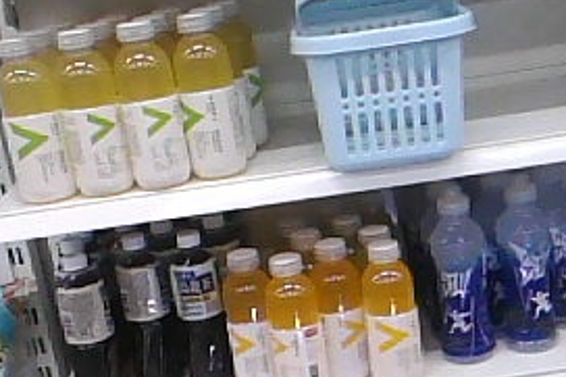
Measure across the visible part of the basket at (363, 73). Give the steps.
Physical span ≈ 16.3 cm
Edges: (310, 80), (461, 61)
Span in pixels = sqrt((461 - 310)^2 + (80 - 61)^2) = 152 px
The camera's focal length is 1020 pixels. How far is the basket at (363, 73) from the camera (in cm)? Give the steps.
Depth = focal length * physical span / span in pixels = 1020 * 16.3 / 152 = 109.4 cm
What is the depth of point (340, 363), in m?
1.298
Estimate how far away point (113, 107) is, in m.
1.146
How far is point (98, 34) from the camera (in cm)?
118.1
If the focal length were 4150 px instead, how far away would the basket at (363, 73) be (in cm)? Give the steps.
Depth = focal length * physical span / span in pixels = 4150 * 16.3 / 152 = 445.0 cm
